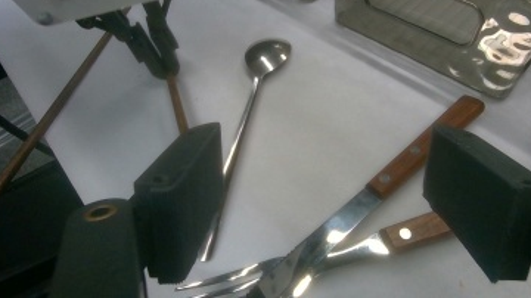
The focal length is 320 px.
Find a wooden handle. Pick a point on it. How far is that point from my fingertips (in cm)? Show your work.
Where the fingertips would meet: pixel (319, 139), depth ≈ 11.2 cm
Wooden handle: pixel (422, 229), depth ≈ 16.2 cm
Forward = object depth - fingertip depth = 16.2 - 11.2 = 5.0 cm
Right of the fingertips ≈ 5.6 cm
Down from the fingertips ≈ 4.8 cm
Straight-line distance = √(forward² + right² + down²) = √(5.0² + 5.6² + 4.8²) = 8.9 cm
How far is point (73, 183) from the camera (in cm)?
21.0
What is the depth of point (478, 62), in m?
0.21
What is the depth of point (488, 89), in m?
0.21
